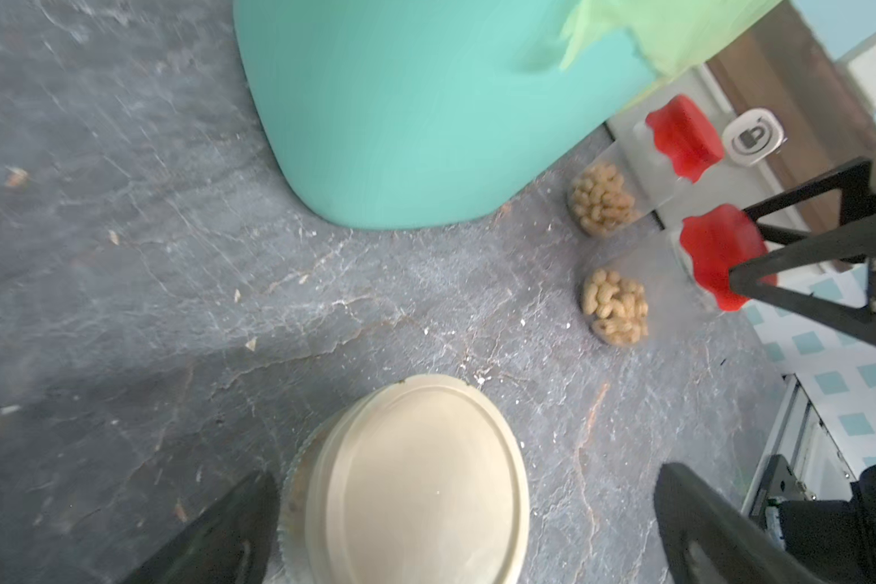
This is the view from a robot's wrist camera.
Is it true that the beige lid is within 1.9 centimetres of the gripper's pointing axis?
Nope
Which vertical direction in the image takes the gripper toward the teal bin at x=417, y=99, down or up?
Up
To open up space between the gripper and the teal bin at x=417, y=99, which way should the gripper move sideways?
Right
